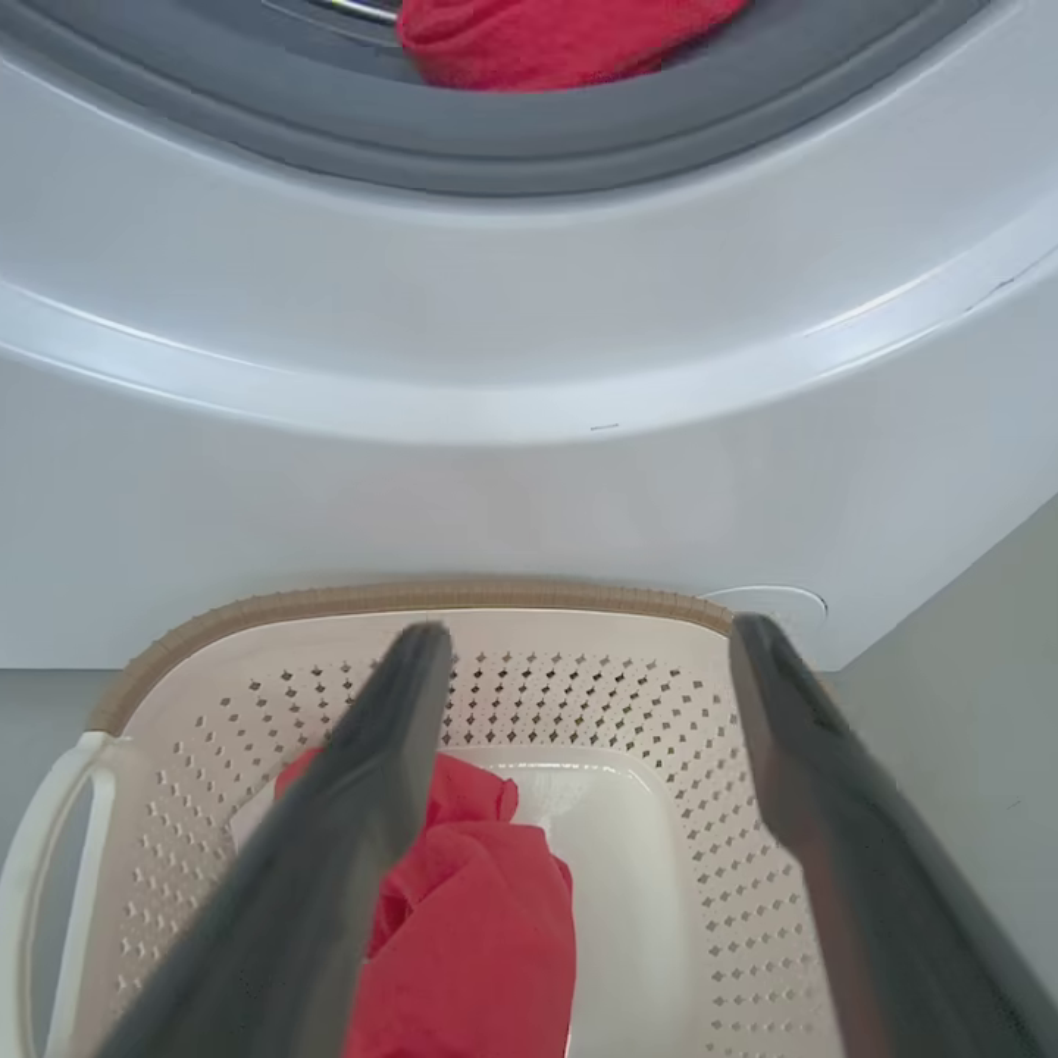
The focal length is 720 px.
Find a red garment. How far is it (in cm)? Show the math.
Pixel: (492, 46)
Edge pixels: (403, 46), (681, 46)
Span in pixels = 681 - 403 = 278 px
Actual span ≈ 7.2 cm
Depth = focal length · actual span / span in pixels = 720 · 7.2 / 278 = 18.6 cm
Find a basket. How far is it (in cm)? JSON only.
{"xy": [591, 710], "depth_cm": 38.6}
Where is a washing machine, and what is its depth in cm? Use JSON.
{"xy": [193, 318], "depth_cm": 22.6}
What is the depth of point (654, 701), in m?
0.367
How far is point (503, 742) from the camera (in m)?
0.406
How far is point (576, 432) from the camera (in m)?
0.268
